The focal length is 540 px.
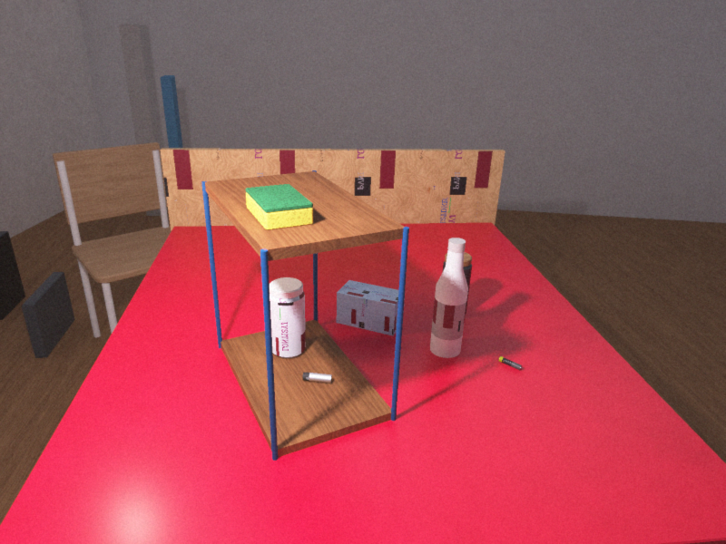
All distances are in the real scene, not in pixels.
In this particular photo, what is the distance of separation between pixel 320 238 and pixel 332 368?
0.355 m

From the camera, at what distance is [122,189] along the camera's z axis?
7.656 feet

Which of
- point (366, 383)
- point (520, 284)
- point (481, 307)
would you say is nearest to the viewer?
point (366, 383)

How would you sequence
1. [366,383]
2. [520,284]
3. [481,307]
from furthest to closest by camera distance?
[520,284] > [481,307] > [366,383]

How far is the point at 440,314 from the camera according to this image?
1.001m

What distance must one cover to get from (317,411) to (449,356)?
0.303 meters

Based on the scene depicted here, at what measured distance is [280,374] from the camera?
3.103 feet

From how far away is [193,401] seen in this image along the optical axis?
0.895 metres

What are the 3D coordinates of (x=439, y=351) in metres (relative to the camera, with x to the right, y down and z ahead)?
(0.148, 0.153, 1.032)

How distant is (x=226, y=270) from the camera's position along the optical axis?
1.361 m

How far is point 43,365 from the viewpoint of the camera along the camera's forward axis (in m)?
2.270

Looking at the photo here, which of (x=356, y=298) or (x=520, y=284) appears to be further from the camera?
(x=520, y=284)

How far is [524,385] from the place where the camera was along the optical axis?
3.150ft

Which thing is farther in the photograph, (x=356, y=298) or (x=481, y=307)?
(x=481, y=307)

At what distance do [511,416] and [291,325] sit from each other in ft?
1.330

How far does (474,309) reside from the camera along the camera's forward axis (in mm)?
1212

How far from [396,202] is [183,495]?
1.150 m

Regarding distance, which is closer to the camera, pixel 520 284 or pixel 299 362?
pixel 299 362

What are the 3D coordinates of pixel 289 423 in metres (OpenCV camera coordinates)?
(-0.115, 0.235, 0.830)

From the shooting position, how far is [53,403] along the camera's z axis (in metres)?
2.056

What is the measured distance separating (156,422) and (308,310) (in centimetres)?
42.4

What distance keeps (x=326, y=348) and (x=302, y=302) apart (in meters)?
0.119

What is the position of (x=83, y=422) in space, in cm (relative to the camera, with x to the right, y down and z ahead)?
(-43.9, 23.7, 84.0)
